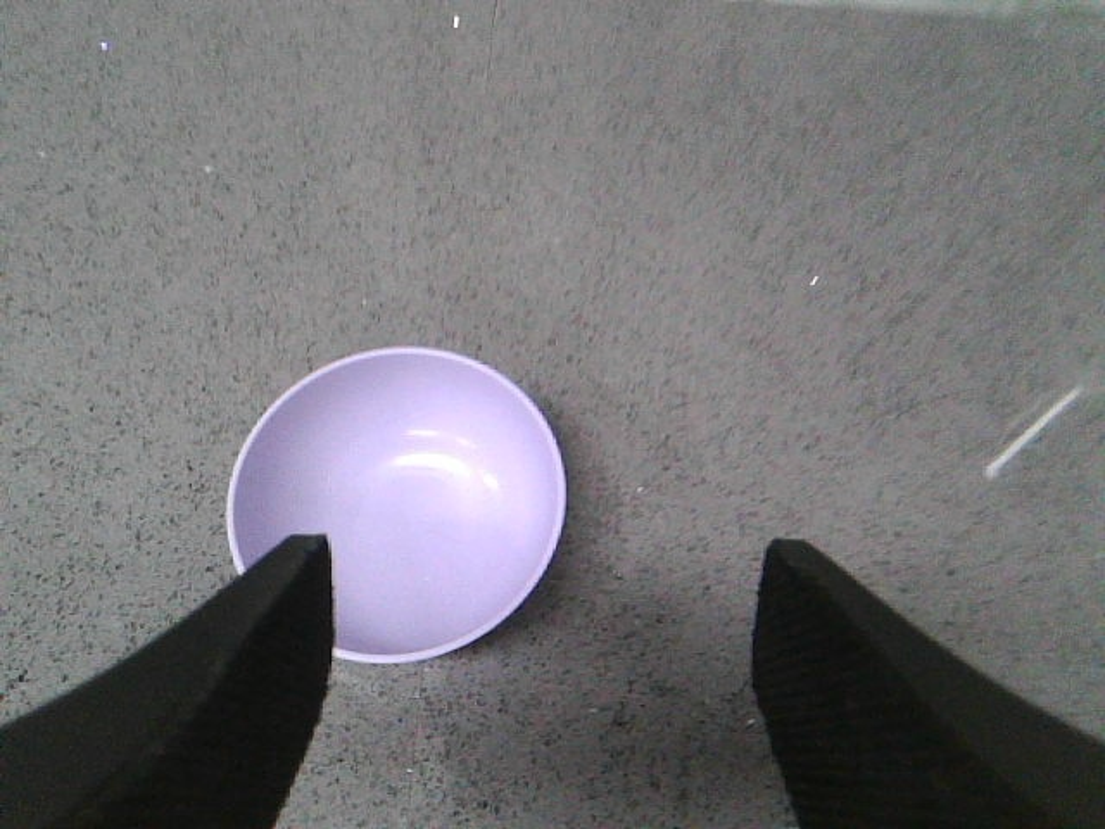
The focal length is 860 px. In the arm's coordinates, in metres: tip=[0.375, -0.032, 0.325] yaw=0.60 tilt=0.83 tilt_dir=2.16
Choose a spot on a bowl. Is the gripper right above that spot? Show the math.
Bowl: at (404, 453)
Spot straight below the gripper: (522, 743)
Offset right in the image ≈ -0.058 m
Offset up in the image ≈ 0.124 m
Image right, in the arm's axes = (cos(yaw), sin(yaw)) = (cos(0.60), sin(0.60)) = (0.825, 0.565)
Image up, in the arm's axes = (-sin(yaw), cos(yaw)) = (-0.565, 0.825)
Move = offset right · image right + offset up · image up = -0.058 · (0.825, 0.565) + 0.124 · (-0.565, 0.825) = (-0.118, 0.070) m
New position = tip + move = (0.375, -0.032) + (-0.118, 0.070) = (0.257, 0.038) m
Length of the move = √((-0.118)² + 0.070²) = 0.137 m
Lined up (within 0.02 m)? 0.137 ≥ 0.02, so no
